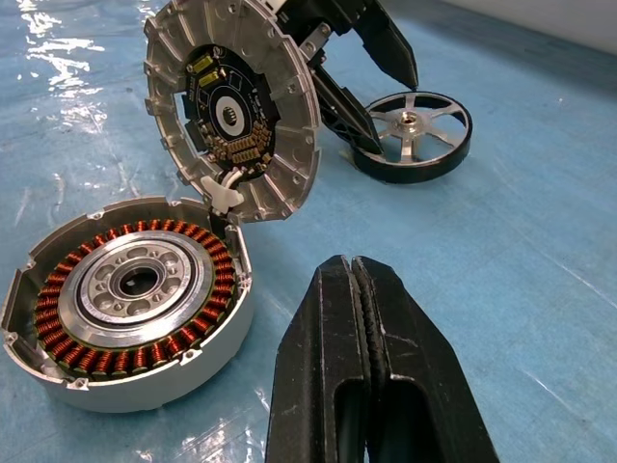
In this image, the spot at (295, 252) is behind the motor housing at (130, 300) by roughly 7.1 cm.
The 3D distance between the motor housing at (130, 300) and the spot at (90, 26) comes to 46.8 cm.
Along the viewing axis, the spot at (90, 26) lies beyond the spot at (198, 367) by 33.3 cm.
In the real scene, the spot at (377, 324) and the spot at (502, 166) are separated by 26.6 cm, point to point.
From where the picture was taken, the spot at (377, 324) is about 6.9 cm away.
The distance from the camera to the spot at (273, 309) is 18.4 cm.
